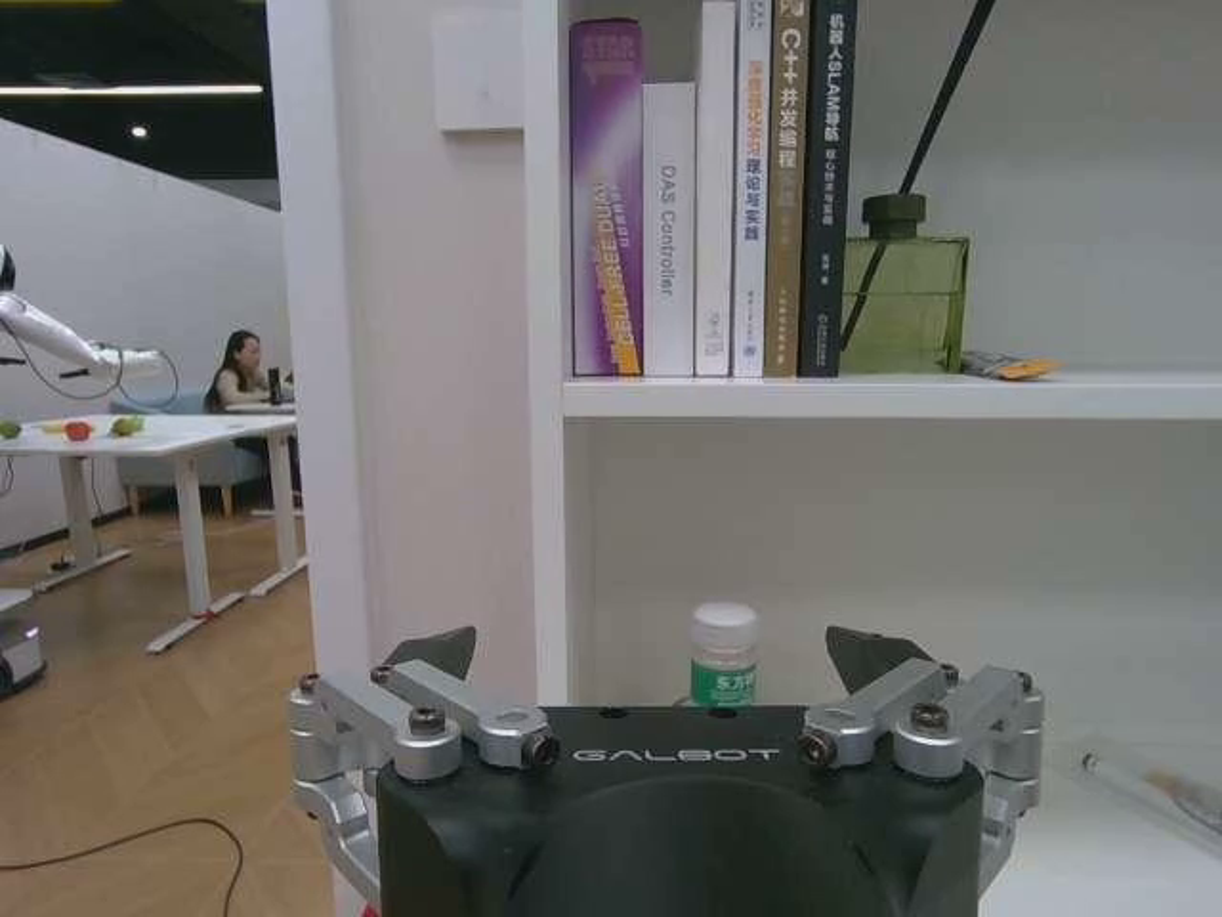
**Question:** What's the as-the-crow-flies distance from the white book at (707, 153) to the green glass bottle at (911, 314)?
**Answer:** It comes to 0.178m.

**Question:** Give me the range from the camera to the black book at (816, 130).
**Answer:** It's about 0.425m away.

